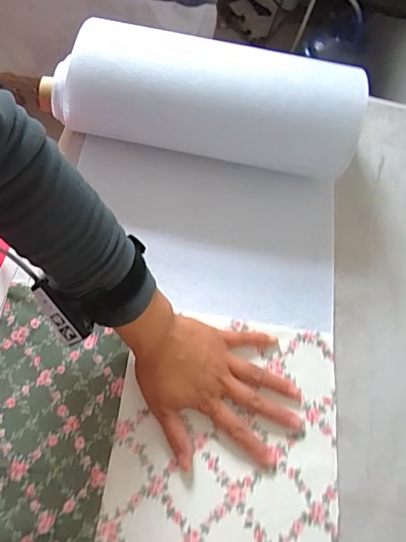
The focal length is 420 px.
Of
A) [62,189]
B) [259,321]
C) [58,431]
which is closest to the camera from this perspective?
[62,189]

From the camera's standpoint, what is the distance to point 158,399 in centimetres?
42.5

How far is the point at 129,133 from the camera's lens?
0.490 metres

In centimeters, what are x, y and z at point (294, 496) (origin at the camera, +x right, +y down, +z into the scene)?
(8.1, 20.0, 44.9)

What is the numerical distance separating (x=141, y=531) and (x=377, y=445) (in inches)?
9.25

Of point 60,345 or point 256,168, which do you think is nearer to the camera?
point 60,345

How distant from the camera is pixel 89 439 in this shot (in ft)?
1.440

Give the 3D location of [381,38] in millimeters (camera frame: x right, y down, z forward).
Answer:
(545, -713, 1230)

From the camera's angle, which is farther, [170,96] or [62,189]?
[170,96]

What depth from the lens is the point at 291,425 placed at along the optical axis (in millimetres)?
462

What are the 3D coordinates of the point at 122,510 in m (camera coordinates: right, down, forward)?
(-0.075, 0.210, 0.430)

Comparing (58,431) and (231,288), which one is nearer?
(58,431)

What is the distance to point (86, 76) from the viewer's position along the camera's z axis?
428mm

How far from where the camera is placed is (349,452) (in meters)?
0.463

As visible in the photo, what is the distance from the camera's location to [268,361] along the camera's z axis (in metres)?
0.476

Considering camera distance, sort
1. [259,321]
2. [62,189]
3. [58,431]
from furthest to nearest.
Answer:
[259,321] → [58,431] → [62,189]

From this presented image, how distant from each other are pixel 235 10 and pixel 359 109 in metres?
1.508

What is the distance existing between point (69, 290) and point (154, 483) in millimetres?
207

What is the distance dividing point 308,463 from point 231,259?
207 millimetres

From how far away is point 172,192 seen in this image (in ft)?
1.735

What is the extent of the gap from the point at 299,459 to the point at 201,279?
19.3 cm

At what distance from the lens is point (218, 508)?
441 mm

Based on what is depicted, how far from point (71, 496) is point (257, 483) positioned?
172 mm
